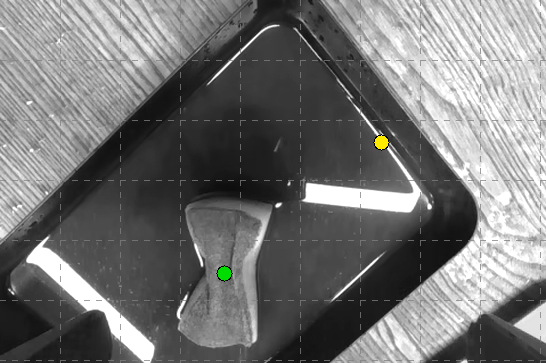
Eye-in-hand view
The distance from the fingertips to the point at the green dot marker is 5.2 inches.
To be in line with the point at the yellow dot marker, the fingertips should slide 2.4 inches right.
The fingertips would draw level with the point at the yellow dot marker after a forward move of 6.5 inches.
